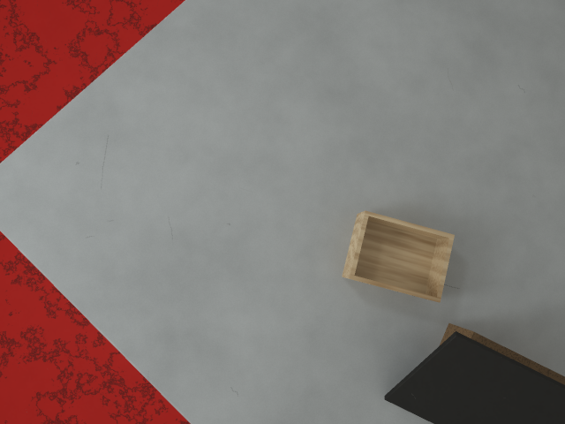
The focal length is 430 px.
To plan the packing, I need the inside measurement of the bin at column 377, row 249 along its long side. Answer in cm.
6.3

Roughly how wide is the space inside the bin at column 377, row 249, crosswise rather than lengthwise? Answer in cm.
4.5

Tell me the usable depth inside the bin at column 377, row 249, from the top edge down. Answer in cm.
2.2

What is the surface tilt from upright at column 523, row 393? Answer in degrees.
47

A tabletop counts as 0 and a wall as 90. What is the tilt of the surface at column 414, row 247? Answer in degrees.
0

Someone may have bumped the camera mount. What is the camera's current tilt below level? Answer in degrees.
83

